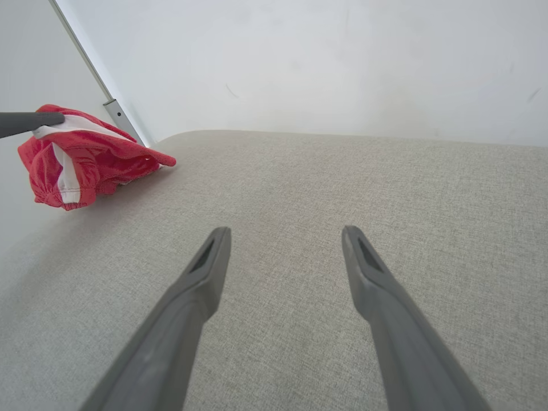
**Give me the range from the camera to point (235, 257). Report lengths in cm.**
23.2 cm.

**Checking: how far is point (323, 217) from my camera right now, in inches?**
9.3 in.

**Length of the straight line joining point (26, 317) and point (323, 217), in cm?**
29.9 cm.

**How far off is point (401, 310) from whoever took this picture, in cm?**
7.1 cm.

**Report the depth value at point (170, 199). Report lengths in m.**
0.336 m.

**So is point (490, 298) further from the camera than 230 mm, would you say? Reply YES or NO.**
NO.

